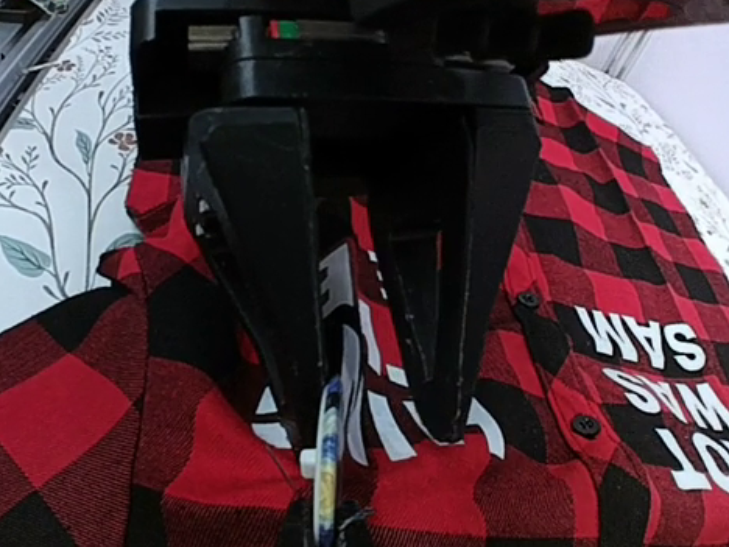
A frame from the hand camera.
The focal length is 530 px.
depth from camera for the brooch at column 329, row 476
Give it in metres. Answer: 0.09 metres
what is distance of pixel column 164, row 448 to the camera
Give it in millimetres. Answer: 134 millimetres
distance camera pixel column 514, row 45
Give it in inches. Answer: 3 inches
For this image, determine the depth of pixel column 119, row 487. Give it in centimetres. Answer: 13 centimetres
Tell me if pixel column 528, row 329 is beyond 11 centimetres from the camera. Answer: yes
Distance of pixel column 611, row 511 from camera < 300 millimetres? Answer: yes
